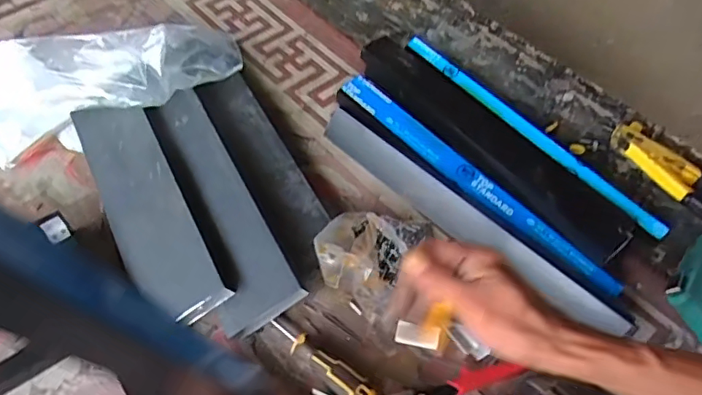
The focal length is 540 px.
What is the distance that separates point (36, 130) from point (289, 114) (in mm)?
355

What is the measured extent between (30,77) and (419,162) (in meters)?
0.55

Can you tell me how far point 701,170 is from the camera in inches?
29.56

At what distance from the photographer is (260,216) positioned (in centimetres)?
64.8

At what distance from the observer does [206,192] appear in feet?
2.23

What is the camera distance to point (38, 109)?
2.458 ft

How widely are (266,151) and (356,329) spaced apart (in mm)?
272

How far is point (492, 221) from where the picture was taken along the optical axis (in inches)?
25.46

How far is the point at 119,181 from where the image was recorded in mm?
689

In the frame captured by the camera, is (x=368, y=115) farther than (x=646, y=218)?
Yes

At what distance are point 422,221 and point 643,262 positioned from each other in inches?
11.25

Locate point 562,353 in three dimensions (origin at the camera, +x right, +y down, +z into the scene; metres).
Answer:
(0.134, 0.099, 0.341)

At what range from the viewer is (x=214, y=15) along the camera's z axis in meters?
0.94

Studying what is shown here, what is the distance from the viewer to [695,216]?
28.19 inches

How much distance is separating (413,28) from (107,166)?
0.55 metres

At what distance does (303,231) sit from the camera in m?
0.67

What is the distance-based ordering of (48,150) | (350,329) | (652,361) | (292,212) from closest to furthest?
(652,361)
(350,329)
(292,212)
(48,150)

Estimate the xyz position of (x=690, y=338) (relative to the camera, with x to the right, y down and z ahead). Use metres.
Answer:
(0.397, 0.165, 0.627)

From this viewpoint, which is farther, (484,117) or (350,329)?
(484,117)

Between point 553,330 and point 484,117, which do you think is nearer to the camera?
point 553,330

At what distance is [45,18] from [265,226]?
608mm

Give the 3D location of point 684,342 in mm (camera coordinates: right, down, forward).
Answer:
(390, 170, 628)

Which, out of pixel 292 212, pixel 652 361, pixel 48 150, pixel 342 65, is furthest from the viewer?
pixel 342 65
